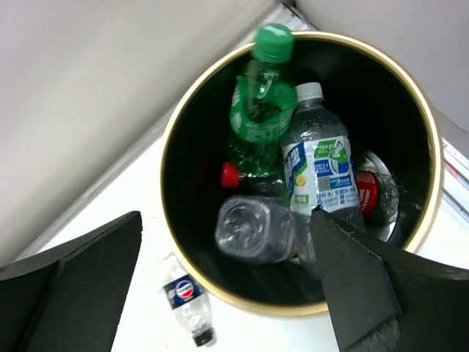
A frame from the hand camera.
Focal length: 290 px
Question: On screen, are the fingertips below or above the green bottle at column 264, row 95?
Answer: below

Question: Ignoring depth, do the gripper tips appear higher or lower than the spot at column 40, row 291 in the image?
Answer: higher

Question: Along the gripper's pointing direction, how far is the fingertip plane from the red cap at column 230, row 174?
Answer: 139 mm

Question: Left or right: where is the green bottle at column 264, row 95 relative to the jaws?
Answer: right

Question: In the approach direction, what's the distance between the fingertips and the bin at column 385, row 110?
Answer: 120 mm

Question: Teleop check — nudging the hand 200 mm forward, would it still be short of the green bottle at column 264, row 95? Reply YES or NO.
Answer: NO

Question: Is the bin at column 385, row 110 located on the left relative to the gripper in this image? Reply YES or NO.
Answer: NO

